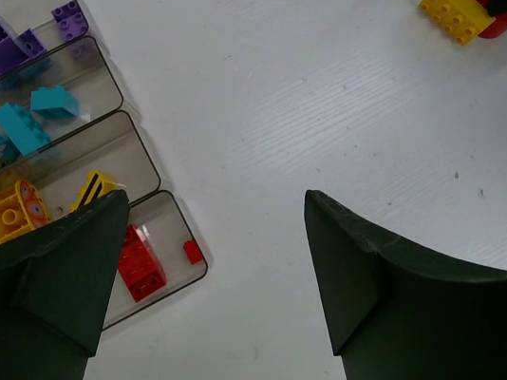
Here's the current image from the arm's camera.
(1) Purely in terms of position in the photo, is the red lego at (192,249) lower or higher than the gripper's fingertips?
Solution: The red lego at (192,249) is lower in the photo.
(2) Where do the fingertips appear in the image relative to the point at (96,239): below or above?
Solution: The fingertips appear above the point at (96,239) in the image.
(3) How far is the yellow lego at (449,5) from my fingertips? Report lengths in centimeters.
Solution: It's 34.9 centimetres.
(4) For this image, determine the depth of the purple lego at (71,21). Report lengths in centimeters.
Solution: 37.8 centimetres or so.
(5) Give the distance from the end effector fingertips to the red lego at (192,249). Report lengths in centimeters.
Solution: About 19.9 centimetres.
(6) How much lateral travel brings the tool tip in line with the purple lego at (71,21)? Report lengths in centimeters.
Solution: Looks like 15.3 centimetres to the left.
